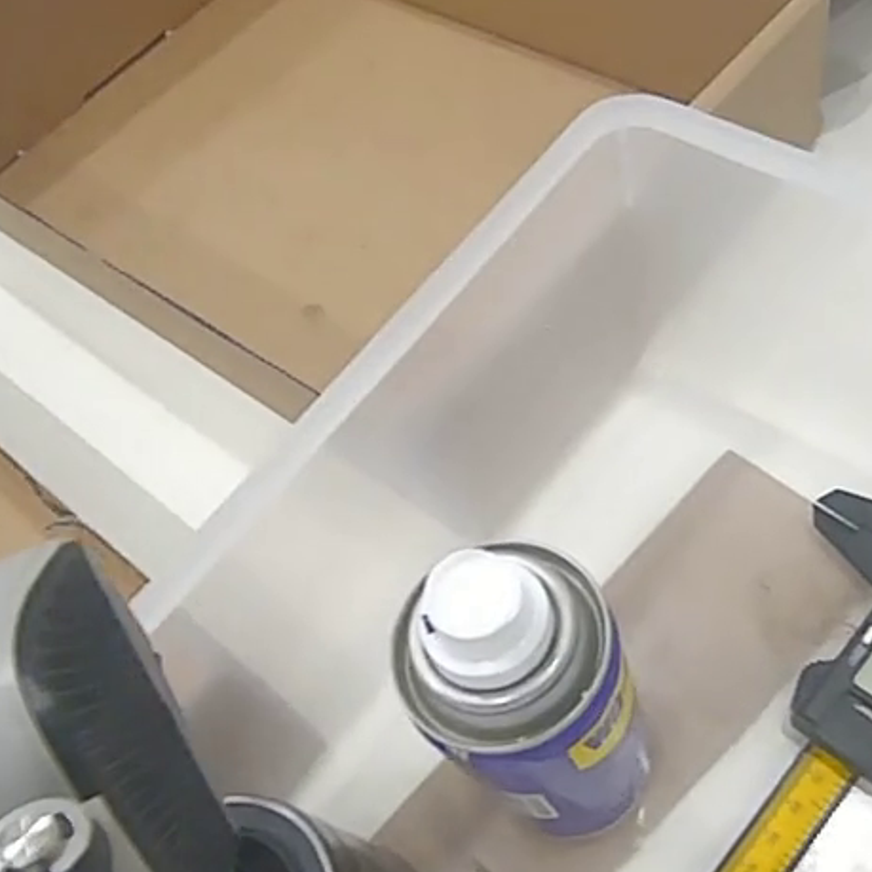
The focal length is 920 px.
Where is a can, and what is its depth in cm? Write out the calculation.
Location: (510, 658)
Edges: (416, 724), (626, 664)
Size in pixels = sqrt((626 - 416)**2 + (724 - 664)**2) = 218 px
Real size ~ 4.1 cm
Distance = focal length * real size / size in pixels = 920 * 4.1 / 218 = 17.3 cm
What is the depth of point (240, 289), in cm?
35.8
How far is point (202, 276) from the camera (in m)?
0.36
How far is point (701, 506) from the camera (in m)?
0.29
